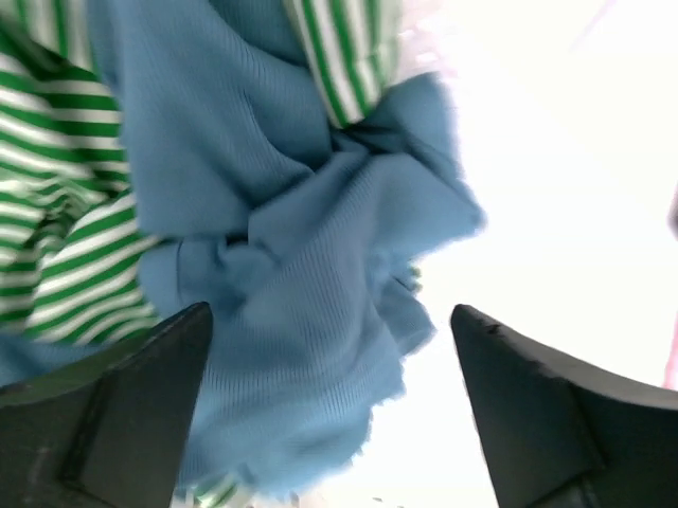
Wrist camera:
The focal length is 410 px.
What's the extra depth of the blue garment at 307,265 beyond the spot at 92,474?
Approximately 7.4 centimeters.
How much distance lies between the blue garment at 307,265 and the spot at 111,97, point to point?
roughly 9.3 centimeters
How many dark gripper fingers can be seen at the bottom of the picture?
Two
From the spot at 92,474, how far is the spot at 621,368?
About 45.1 centimeters, straight-line.
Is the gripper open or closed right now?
Open
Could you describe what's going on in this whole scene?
A crumpled piece of blue ribbed fabric lies bunched up with green and white striped fabric on a bright white surface. Two dark gripper fingers reach in from the bottom of the view, and there are hints of pink along the right edge.
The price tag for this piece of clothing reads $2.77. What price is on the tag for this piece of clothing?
The tag gives a price of $2.77.
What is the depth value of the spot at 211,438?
The camera is 16.1 centimeters from the spot at 211,438.
